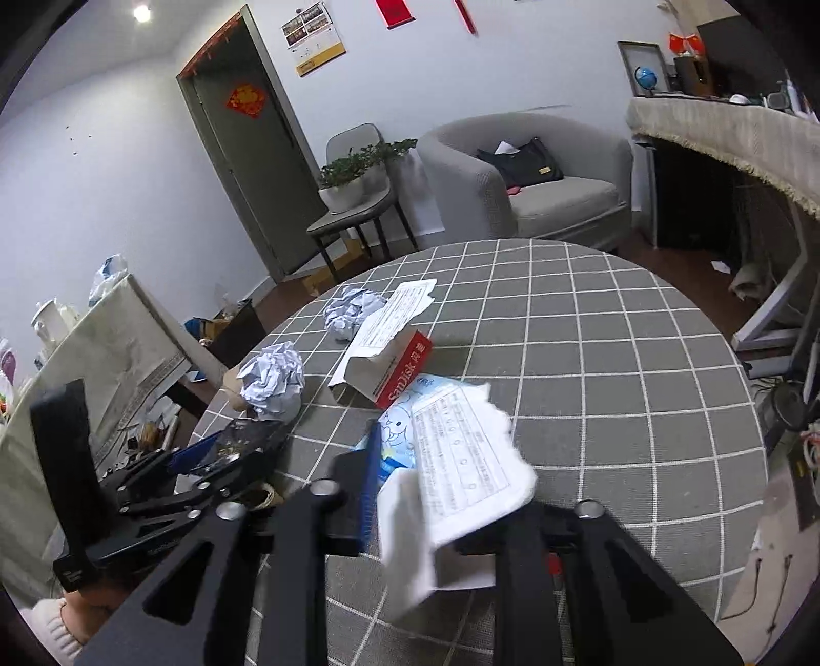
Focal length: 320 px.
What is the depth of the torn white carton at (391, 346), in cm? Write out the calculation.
Physical span: about 8.9 cm
Opposite edges: (363, 393), (433, 279)
Span in pixels = sqrt((433 - 363)^2 + (393 - 279)^2) = 134 px
Depth = focal length * physical span / span in pixels = 320 * 8.9 / 134 = 21.3 cm
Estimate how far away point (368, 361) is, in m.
0.211
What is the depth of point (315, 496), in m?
0.074
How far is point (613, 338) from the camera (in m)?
0.187
